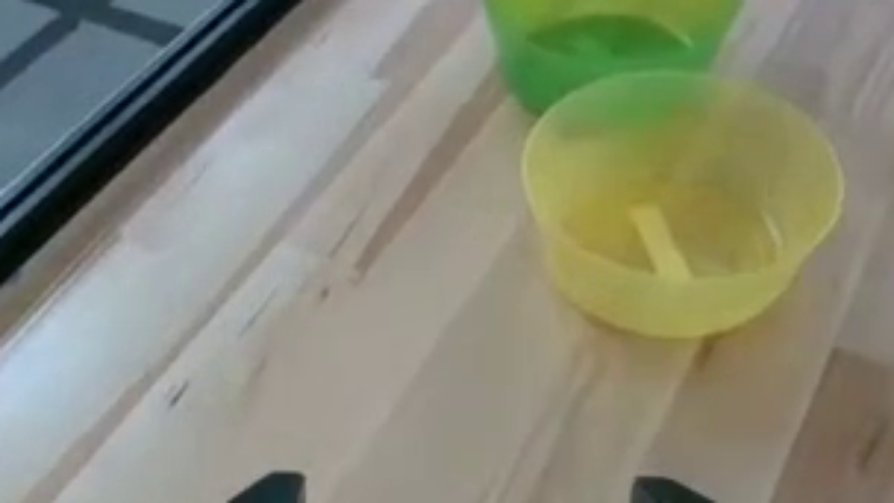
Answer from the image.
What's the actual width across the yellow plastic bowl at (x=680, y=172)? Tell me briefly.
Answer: Just about 0.114 m.
